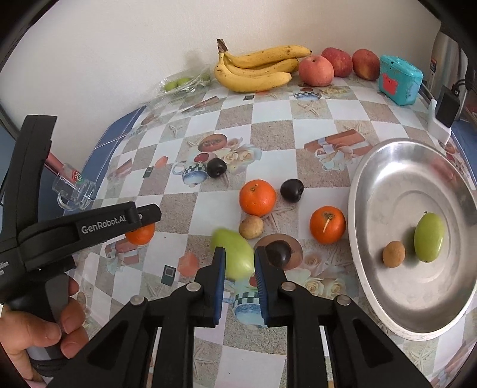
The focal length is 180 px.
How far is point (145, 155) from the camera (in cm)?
33.9
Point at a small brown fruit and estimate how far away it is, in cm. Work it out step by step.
Location: (250, 228)
Edges: (242, 236), (260, 218)
Size in pixels = sqrt((260 - 242)^2 + (236 - 218)^2) = 25 px
True size ≈ 2.6 cm
Distance = focal length * true size / size in pixels = 180 * 2.6 / 25 = 18.7 cm
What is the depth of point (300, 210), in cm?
19.3
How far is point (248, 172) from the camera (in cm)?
23.6
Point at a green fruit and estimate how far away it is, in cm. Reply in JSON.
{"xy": [241, 271], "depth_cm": 16.8}
